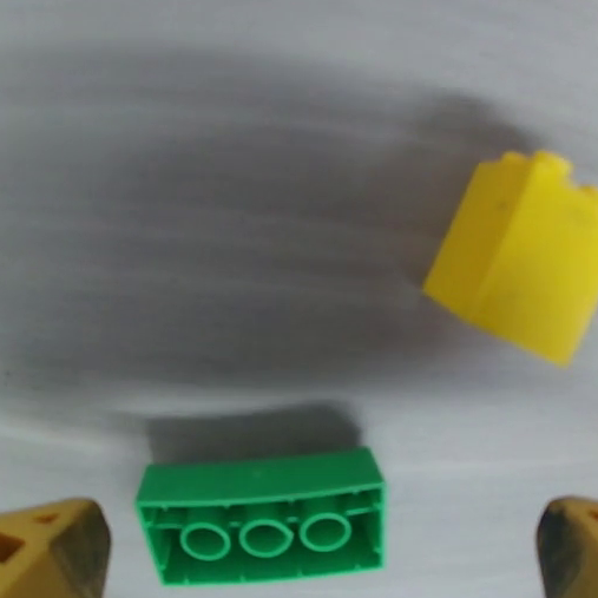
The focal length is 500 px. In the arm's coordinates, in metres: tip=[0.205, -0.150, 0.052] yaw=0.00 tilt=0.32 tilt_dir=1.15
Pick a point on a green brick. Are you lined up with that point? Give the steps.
Green brick: pixel (301, 517)
Where the gripper would land: (304, 474)
Error right in the picture: about -0.002 m
Error up in the picture: about -0.013 m
Picture right, in the arm's axes = (cos(yaw), sin(yaw)) = (cos(0.00), sin(0.00)) = (1.000, 0.000)
Picture up, in the arm's axes = (-sin(yaw), cos(yaw)) = (0.000, 1.000)
Move = error right * picture right + error up * picture up = -0.002 * (1.000, 0.000) + (-0.013) * (0.000, 1.000) = (-0.002, -0.013) m
Target = tip + move = (0.205, -0.150) + (-0.002, -0.013) = (0.203, -0.163) m
Distance to move = sqrt((-0.002)^2 + (-0.013)^2) = 0.013 m
Lined up (within 0.02 m)? 0.013 < 0.02, so yes
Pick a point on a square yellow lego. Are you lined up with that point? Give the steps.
Square yellow lego: pixel (531, 250)
Where the gripper would land: (304, 474)
Error right in the picture: about 0.046 m
Error up in the picture: about 0.056 m
Picture right, in the arm's axes = (cos(yaw), sin(yaw)) = (cos(0.00), sin(0.00)) = (1.000, 0.000)
Picture up, in the arm's axes = (-sin(yaw), cos(yaw)) = (0.000, 1.000)
Move = error right * picture right + error up * picture up = 0.046 * (1.000, 0.000) + 0.056 * (0.000, 1.000) = (0.046, 0.056) m
Target = tip + move = (0.205, -0.150) + (0.046, 0.056) = (0.251, -0.094) m
Distance to move = sqrt(0.046^2 + 0.056^2) = 0.072 m
Lined up (within 0.02 m)? 0.072 >= 0.02, so no
